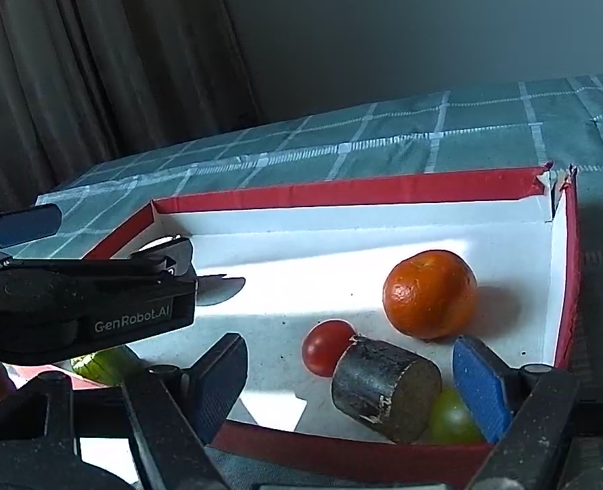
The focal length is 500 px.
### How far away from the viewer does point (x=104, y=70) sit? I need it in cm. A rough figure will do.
103cm.

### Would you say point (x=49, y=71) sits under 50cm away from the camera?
Nope.

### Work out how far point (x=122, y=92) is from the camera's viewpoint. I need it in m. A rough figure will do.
1.05m.

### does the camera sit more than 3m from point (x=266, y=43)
Nope.

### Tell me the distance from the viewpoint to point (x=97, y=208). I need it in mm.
568mm.

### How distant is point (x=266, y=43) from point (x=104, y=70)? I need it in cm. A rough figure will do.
46cm.

